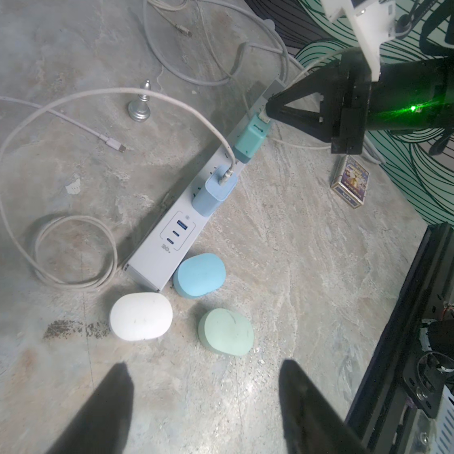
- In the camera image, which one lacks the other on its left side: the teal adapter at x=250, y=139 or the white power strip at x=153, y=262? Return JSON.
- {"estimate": "the white power strip"}
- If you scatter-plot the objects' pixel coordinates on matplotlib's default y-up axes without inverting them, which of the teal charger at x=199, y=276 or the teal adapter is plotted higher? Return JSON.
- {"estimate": "the teal charger"}
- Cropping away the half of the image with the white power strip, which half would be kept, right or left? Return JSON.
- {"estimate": "right"}
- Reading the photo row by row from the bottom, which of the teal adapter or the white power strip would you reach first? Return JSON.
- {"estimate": "the white power strip"}
